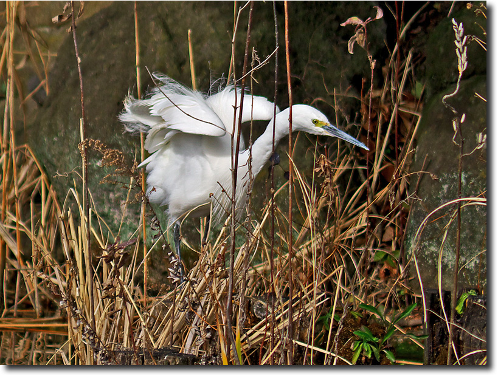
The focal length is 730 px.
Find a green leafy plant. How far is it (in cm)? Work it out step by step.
Position in the image: (375, 342)
Edge pixels: (351, 359), (416, 305)
Apparent span = √((416 - 351)² + (359 - 305)²) = 85 px
Physical span ≈ 14.5 cm
Depth = focal length · physical span / apparent span = 730 · 14.5 / 85 = 124.5 cm
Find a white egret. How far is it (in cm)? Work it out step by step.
Position in the image: (208, 146)
Edge pixels: (143, 161), (362, 143)
Apparent span = √((362 - 143)² + (161 - 143)²) = 220 px
Physical span ≈ 44.8 cm
Depth = focal length · physical span / apparent span = 730 · 44.8 / 220 = 148.7 cm
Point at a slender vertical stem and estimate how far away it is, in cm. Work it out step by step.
Position in the image: (457, 250)
Edge pixels: (450, 363), (461, 124)
Apparent span = √((461 - 450)² + (363 - 124)²) = 239 px
Physical span ≈ 41.0 cm
Depth = focal length · physical span / apparent span = 730 · 41.0 / 239 = 125.2 cm
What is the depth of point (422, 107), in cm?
149.8
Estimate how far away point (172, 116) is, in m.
1.36
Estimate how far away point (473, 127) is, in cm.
136.9
